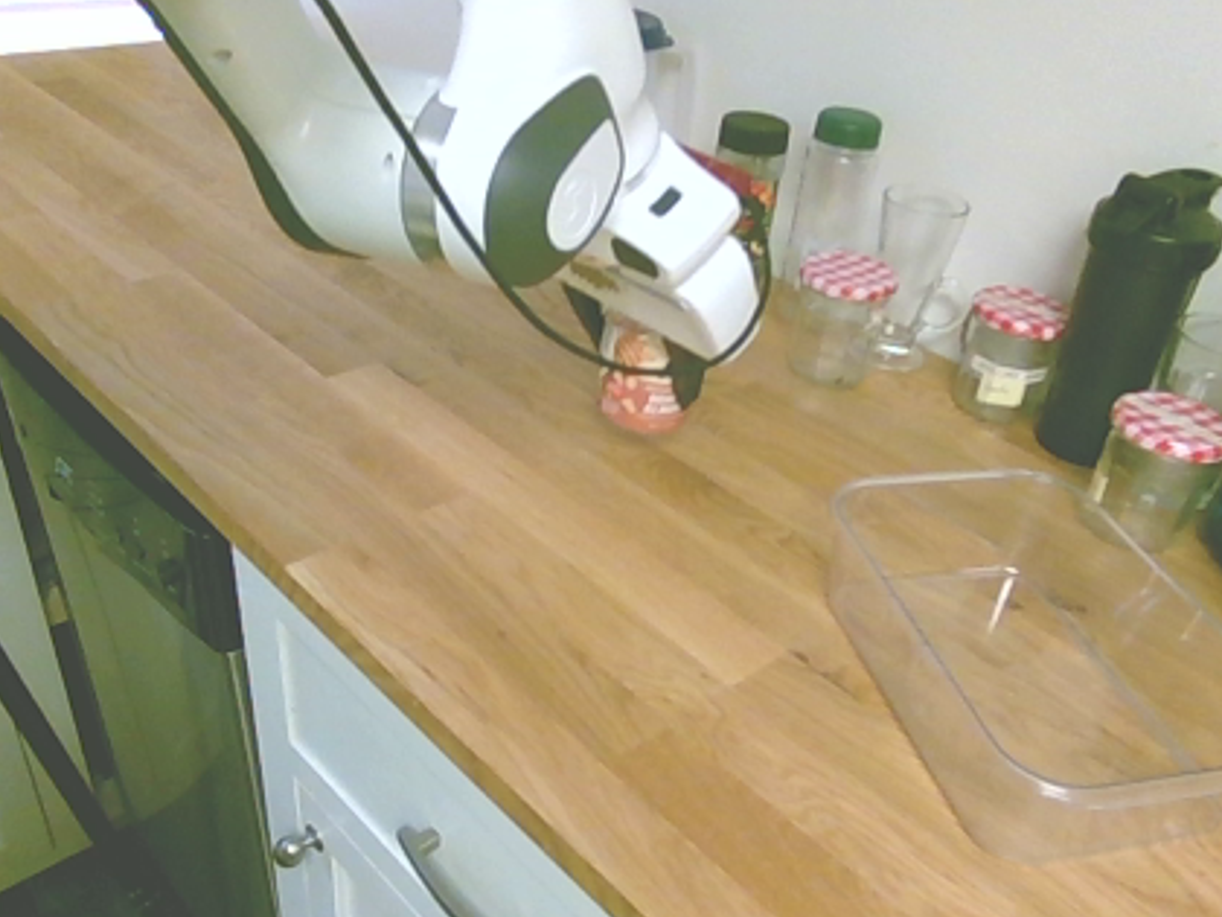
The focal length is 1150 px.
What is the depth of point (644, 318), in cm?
72.7
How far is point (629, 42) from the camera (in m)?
0.577
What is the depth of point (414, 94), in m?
0.550
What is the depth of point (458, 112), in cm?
53.2
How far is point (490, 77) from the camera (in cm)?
53.0
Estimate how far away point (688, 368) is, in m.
0.771
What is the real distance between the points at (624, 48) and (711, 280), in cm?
13.7
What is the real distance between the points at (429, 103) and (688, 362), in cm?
27.4
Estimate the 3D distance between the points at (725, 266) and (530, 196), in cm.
16.5
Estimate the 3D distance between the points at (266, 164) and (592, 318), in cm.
28.1
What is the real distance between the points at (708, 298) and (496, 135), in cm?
17.6
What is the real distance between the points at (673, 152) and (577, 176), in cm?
12.4
